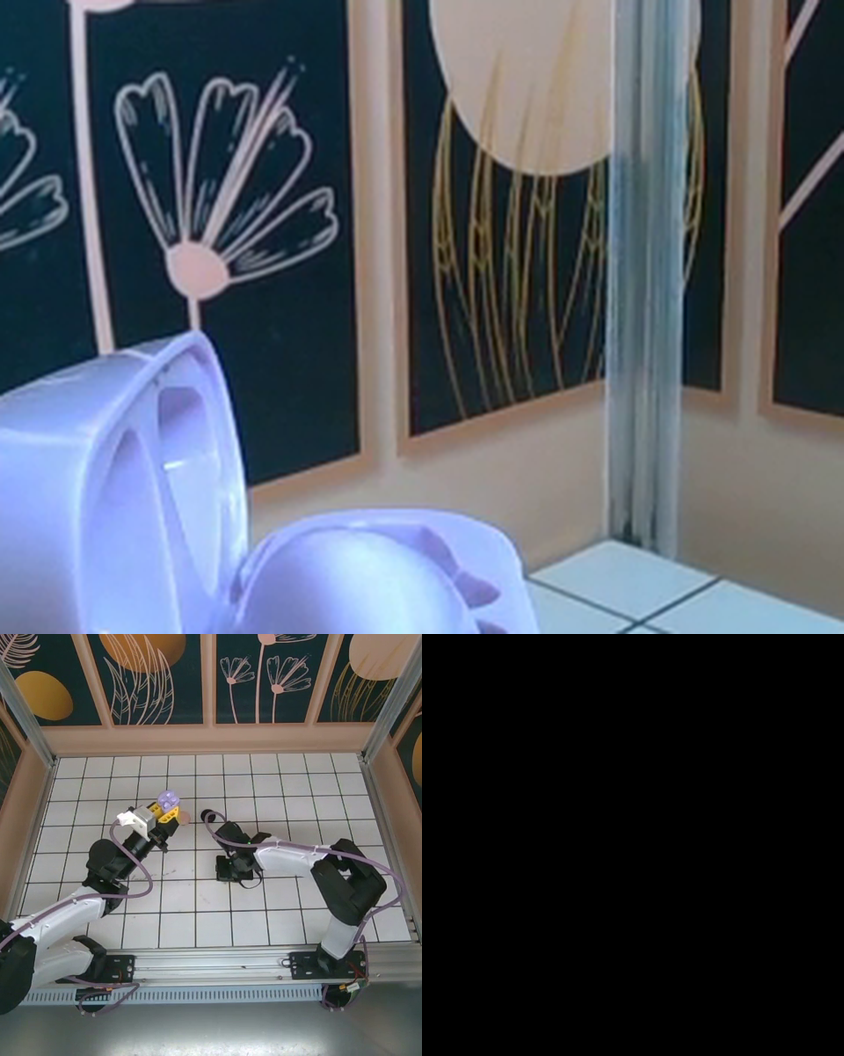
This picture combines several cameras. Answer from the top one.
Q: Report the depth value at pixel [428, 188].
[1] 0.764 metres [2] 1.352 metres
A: [1] 0.764 metres
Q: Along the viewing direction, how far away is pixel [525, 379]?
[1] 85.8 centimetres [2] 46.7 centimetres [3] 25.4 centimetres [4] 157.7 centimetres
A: [1] 85.8 centimetres
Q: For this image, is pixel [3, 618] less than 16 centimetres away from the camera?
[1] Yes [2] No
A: [1] Yes
